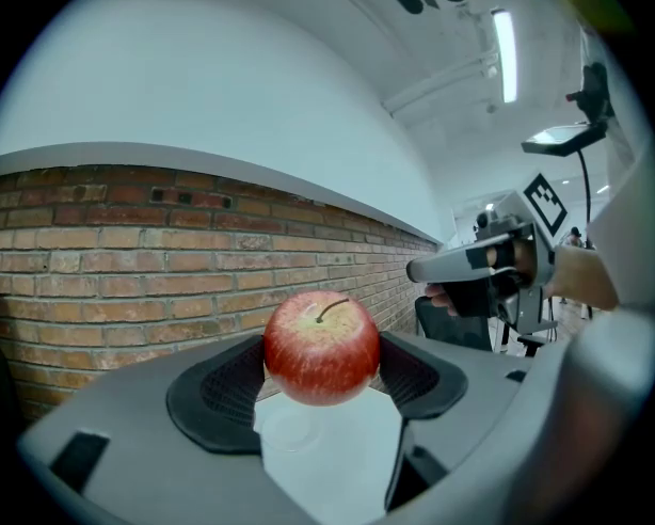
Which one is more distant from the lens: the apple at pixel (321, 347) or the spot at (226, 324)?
The spot at (226, 324) is the more distant one.
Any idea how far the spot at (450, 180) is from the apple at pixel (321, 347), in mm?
approx 3458 millimetres
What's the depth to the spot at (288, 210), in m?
Looks like 0.543 metres.
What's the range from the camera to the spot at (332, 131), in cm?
About 54.2 centimetres from the camera.
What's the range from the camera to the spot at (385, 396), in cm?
39.3 centimetres or so.
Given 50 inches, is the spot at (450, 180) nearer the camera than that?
no
